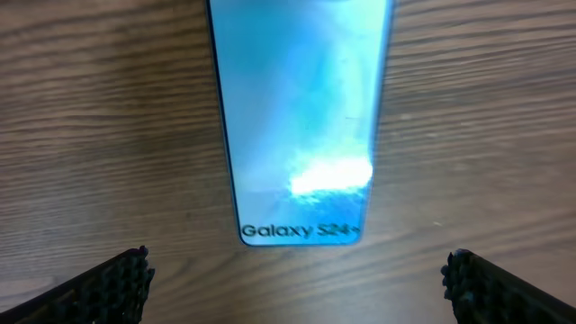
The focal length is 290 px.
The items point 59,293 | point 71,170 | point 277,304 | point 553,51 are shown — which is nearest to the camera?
point 59,293

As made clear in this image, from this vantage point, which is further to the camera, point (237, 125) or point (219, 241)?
point (219, 241)

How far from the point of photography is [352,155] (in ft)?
0.496

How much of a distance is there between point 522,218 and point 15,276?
354mm

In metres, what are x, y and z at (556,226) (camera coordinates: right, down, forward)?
(0.175, 0.042, 0.189)

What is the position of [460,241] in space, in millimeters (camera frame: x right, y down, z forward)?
(116, 53, 195)

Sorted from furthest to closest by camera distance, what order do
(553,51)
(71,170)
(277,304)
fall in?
1. (277,304)
2. (71,170)
3. (553,51)

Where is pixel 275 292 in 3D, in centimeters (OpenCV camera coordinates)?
(-1.0, 9.9, 22.2)

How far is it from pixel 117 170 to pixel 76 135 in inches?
1.06

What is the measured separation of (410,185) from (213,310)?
0.590 ft

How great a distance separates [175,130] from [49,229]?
120 millimetres

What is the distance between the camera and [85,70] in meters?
0.137

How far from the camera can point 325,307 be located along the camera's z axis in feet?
0.761

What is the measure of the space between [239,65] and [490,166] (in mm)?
148

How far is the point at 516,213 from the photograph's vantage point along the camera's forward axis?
183mm

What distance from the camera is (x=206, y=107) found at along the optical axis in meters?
0.147

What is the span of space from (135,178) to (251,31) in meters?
0.108

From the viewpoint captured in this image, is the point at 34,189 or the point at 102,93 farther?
the point at 34,189

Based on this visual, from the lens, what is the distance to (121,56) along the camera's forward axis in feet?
0.440

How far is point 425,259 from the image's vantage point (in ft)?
0.670

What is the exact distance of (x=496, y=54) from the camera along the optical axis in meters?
0.134

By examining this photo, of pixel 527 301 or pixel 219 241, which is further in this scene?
pixel 219 241

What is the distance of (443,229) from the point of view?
190 millimetres
